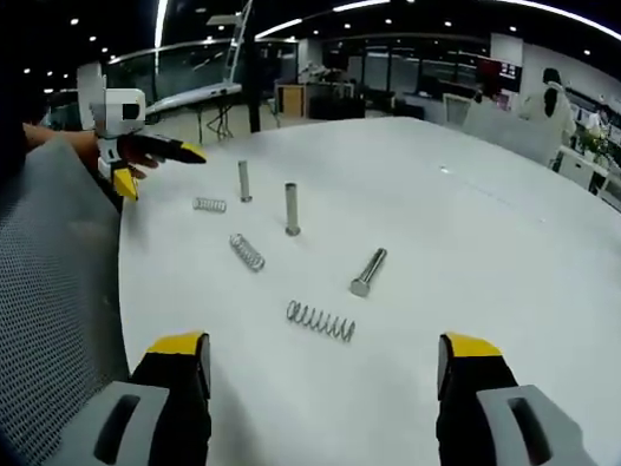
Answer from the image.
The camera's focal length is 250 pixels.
the spot at pixel column 146, row 189 distance to camera	410 mm
the spot at pixel column 282, row 400 distance from lens	139 mm
lens-to-spot at pixel column 431, row 425 distance	116 mm
farther object (the spot at pixel column 164, row 92 | the spot at pixel column 440, row 313)	The spot at pixel column 164, row 92
